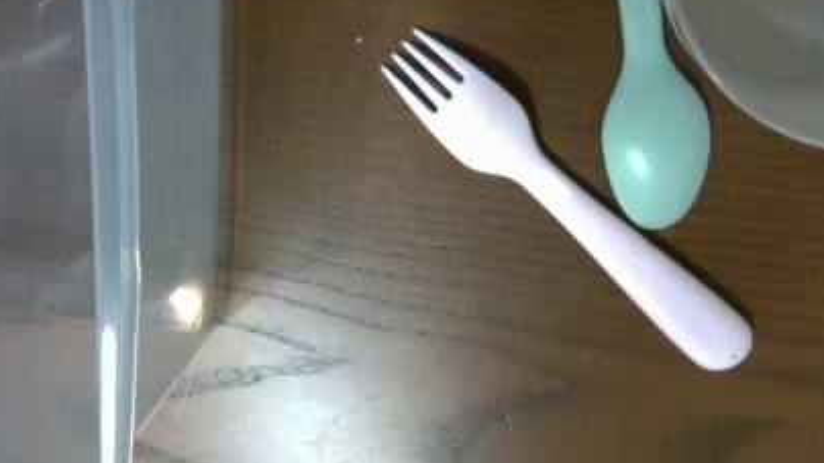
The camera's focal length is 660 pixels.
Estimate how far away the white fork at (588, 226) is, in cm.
22.7
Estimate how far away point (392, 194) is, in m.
0.229
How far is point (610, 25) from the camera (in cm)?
20.7
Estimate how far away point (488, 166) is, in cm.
21.6
